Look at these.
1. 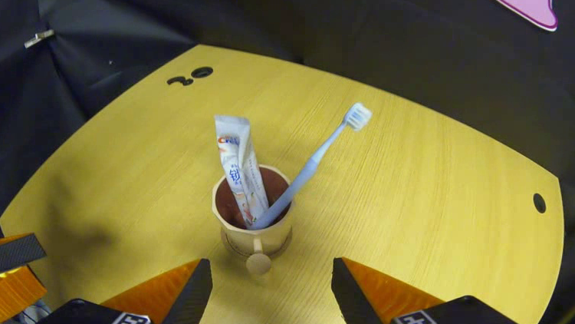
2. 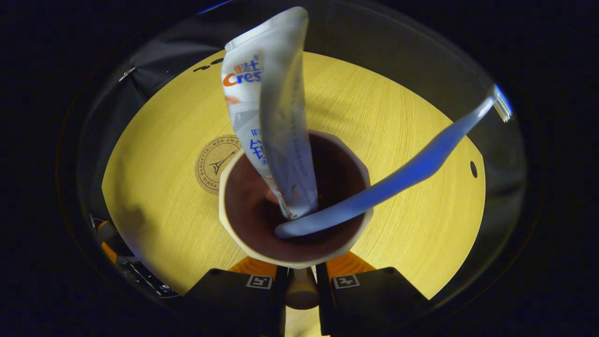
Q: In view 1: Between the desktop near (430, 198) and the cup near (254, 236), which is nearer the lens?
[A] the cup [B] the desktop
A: A
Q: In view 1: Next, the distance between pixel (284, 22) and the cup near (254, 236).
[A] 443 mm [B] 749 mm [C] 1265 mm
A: A
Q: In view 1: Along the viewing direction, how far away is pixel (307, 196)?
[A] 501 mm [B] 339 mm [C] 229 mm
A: B
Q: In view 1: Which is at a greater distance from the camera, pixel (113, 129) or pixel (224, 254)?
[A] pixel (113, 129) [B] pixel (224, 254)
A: A
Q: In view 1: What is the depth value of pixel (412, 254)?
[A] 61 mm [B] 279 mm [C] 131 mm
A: B
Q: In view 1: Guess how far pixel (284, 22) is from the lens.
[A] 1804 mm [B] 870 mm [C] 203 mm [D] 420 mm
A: D
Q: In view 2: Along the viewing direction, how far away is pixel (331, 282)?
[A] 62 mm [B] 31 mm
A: A
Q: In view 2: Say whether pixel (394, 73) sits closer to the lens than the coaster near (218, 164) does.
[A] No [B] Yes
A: A
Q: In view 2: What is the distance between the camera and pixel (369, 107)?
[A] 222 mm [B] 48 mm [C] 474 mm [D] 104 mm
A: A
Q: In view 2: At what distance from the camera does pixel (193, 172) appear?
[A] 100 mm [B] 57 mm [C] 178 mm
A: C
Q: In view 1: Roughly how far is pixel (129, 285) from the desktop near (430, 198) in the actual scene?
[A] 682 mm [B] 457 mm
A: B
